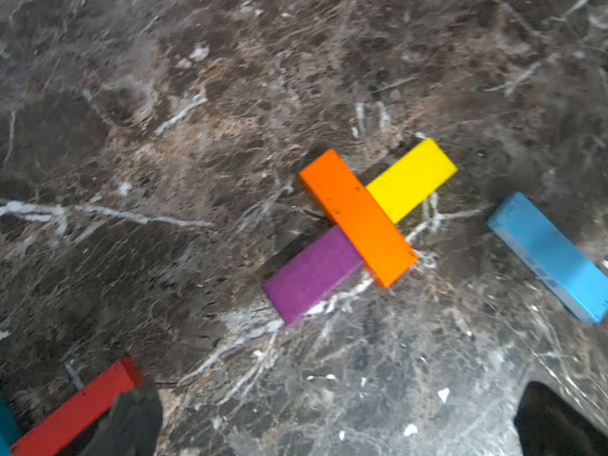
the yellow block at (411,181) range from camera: 24.1 centimetres
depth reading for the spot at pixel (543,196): 25.8 centimetres
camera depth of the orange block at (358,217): 23.5 centimetres
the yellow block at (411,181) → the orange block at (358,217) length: 4.5 centimetres
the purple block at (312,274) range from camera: 22.7 centimetres
